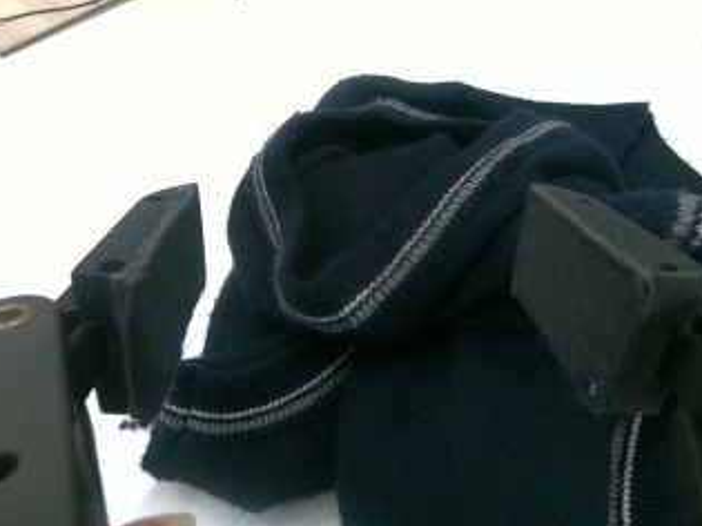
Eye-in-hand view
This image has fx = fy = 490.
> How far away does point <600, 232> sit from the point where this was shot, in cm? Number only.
9.0
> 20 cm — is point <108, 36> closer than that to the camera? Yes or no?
No.
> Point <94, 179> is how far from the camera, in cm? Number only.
28.3
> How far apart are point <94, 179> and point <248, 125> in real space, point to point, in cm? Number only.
9.9
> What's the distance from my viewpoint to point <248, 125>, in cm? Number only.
31.1
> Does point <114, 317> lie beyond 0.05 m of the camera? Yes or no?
Yes.
